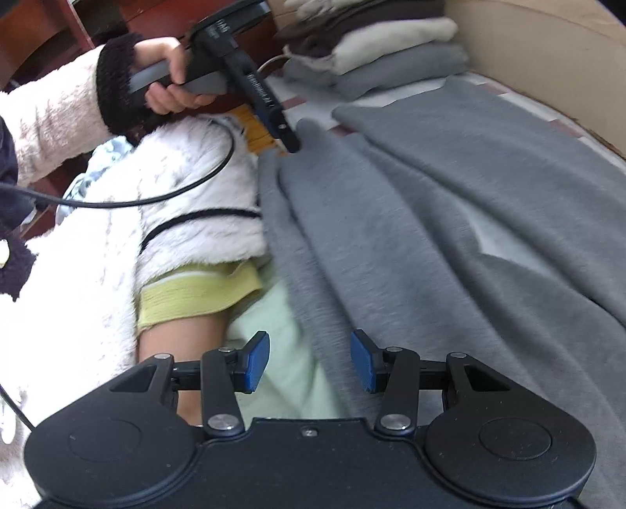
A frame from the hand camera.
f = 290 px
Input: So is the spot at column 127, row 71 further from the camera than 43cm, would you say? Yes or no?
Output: no
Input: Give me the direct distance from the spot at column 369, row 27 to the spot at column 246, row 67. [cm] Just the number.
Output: 37.8
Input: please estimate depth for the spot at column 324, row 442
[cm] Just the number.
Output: 5.2
